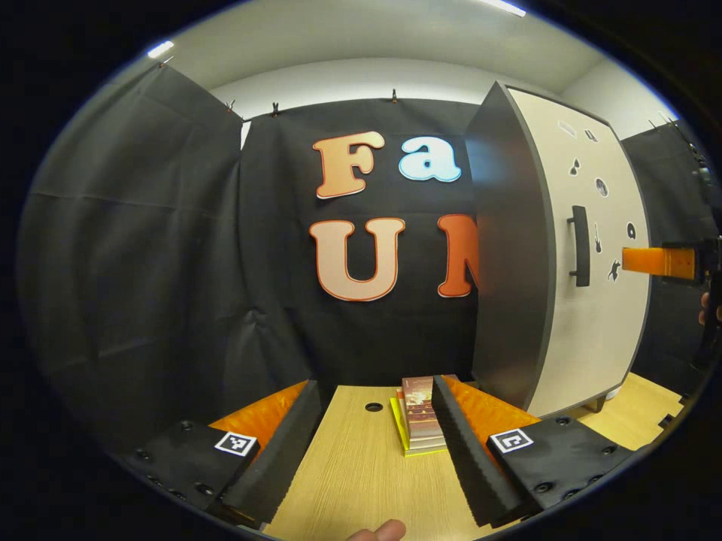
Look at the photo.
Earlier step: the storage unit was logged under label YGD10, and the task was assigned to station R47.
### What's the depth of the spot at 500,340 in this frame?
475 mm

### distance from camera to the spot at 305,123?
863 mm

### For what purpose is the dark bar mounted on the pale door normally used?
Pulling the door open or closed

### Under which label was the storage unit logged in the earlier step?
YGD10

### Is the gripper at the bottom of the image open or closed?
Open

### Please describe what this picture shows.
A wide-angle view shows an open black and orange gripper above a light wooden surface with a small stack of books, beside a dark-sided cabinet with a pale door, with large decorative letters mounted on a black fabric backdrop.

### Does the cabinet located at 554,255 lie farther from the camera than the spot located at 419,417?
no

